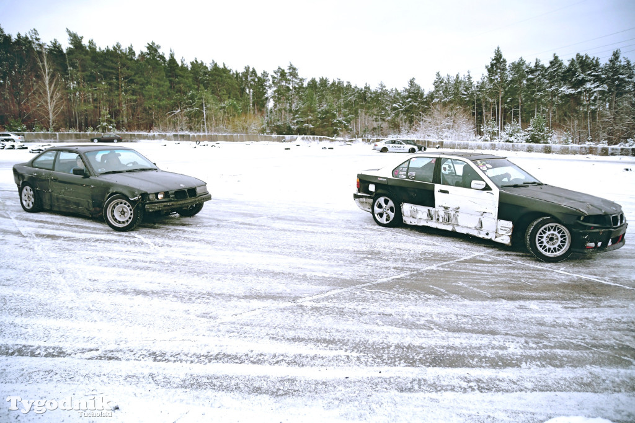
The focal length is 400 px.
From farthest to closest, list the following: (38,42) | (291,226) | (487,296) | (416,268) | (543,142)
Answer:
(38,42)
(543,142)
(291,226)
(416,268)
(487,296)

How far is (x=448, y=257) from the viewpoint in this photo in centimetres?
632

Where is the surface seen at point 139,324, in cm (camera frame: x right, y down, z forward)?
(-177, 112, 396)

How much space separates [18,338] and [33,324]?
274 mm

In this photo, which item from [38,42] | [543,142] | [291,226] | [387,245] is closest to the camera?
[387,245]

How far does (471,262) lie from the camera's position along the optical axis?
6035 millimetres

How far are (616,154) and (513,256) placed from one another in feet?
127

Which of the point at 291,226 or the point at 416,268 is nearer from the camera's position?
the point at 416,268

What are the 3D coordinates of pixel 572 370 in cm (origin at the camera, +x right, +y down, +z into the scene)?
(208, 130, 325)

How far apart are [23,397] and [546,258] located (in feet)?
21.2

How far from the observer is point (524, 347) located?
3604mm

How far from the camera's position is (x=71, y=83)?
239 feet

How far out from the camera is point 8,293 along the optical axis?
4711 mm

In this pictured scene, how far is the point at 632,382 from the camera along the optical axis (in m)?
3.08

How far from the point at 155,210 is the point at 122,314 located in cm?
355

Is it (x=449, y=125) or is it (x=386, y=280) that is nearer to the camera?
(x=386, y=280)

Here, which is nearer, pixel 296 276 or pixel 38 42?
pixel 296 276

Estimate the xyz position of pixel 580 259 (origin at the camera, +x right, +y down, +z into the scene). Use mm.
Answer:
(4139, 756, 6242)

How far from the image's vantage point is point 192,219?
884 cm

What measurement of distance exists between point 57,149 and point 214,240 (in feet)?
14.4

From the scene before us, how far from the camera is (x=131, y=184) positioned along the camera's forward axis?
7480mm

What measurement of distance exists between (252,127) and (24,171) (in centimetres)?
6701

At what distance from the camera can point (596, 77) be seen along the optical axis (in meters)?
61.3
